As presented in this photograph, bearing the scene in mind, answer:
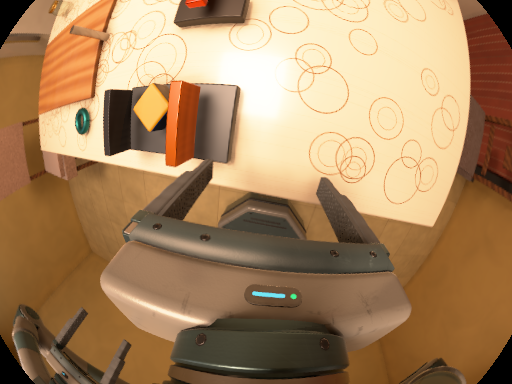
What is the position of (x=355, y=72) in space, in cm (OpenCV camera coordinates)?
(16.9, -20.3, 21.8)

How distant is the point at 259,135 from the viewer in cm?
28.6

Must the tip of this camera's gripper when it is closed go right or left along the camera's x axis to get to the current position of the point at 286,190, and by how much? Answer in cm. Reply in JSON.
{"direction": "right", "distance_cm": 4.3}

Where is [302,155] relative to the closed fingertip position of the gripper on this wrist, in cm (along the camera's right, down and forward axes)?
(6.7, -4.5, 8.3)

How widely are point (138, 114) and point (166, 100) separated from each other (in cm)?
5.9

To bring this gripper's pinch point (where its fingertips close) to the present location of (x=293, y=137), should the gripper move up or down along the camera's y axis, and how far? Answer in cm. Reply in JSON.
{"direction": "up", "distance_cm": 7.3}

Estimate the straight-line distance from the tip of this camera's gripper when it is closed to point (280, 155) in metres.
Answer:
0.103

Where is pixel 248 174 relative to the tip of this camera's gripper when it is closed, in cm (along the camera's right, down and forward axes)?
(-2.6, -1.4, 10.9)

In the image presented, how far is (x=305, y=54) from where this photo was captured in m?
0.220

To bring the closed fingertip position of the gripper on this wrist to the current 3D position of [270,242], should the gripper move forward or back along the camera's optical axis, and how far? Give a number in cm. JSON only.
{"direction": "back", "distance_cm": 13.2}

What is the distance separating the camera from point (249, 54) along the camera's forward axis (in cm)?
23.0

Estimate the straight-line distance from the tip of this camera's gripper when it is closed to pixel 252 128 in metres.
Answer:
0.118

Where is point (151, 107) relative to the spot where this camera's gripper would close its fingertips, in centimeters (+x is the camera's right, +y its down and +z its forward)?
(-17.1, -11.1, 0.7)

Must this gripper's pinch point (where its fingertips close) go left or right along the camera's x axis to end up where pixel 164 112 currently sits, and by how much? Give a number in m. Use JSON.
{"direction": "left", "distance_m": 0.147}

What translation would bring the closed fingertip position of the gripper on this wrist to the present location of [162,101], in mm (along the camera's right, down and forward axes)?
(-149, -115, 3)

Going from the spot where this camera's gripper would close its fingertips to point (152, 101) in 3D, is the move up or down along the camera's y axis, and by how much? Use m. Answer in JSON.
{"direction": "up", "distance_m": 0.119}

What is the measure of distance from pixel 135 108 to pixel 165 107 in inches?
2.52

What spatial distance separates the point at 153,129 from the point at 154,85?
7.1 cm

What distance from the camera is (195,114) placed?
0.737 feet

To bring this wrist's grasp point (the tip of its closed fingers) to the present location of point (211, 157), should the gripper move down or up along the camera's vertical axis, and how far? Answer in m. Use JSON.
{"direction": "up", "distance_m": 0.040}
